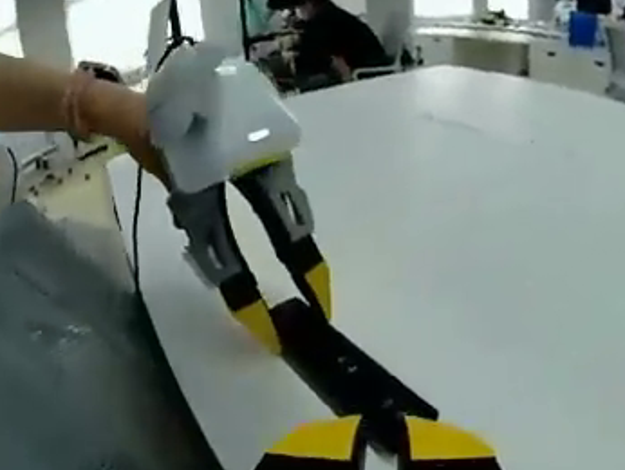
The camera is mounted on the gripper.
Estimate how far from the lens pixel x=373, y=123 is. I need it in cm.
Looks like 70 centimeters.
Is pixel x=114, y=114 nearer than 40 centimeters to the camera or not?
yes
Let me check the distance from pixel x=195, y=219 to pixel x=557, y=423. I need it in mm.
Best guess: 257 millimeters.
